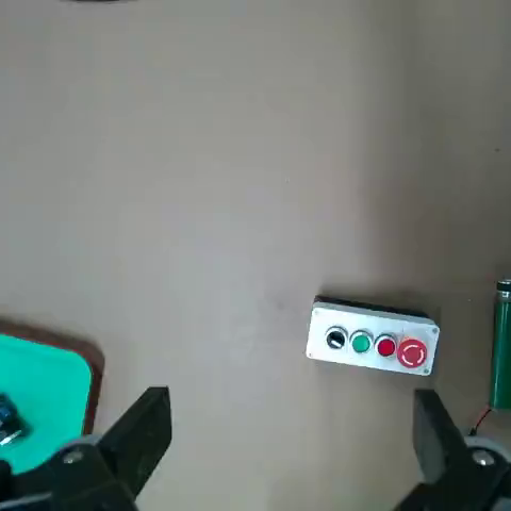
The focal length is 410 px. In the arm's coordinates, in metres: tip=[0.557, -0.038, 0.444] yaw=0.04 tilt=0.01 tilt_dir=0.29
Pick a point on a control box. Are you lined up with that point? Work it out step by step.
Control box: pixel (351, 332)
Where the gripper would land: (313, 258)
Error right in the picture ≈ 0.050 m
Error up in the picture ≈ -0.092 m
Picture right, in the arm's axes = (cos(yaw), sin(yaw)) = (cos(0.04), sin(0.04)) = (0.999, 0.040)
Picture up, in the arm's axes = (-sin(yaw), cos(yaw)) = (-0.040, 0.999)
Move = error right × picture right + error up × picture up = 0.050 × (0.999, 0.040) + (-0.092) × (-0.040, 0.999) = (0.054, -0.090) m
New position = tip + move = (0.557, -0.038) + (0.054, -0.090) = (0.611, -0.128) m
Distance to move = √(0.054² + (-0.090)²) = 0.105 m
Lined up (within 0.02 m)? 0.105 ≥ 0.02, so no
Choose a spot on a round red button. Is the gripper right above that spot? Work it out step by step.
Round red button: pixel (411, 356)
Where the gripper would land: (313, 258)
Error right in the picture ≈ 0.125 m
Error up in the picture ≈ -0.118 m
Picture right, in the arm's axes = (cos(yaw), sin(yaw)) = (cos(0.04), sin(0.04)) = (0.999, 0.040)
Picture up, in the arm's axes = (-sin(yaw), cos(yaw)) = (-0.040, 0.999)
Move = error right × picture right + error up × picture up = 0.125 × (0.999, 0.040) + (-0.118) × (-0.040, 0.999) = (0.130, -0.113) m
New position = tip + move = (0.557, -0.038) + (0.130, -0.113) = (0.687, -0.151) m
Distance to move = √(0.130² + (-0.113)²) = 0.172 m
Lined up (within 0.02 m)? 0.172 ≥ 0.02, so no
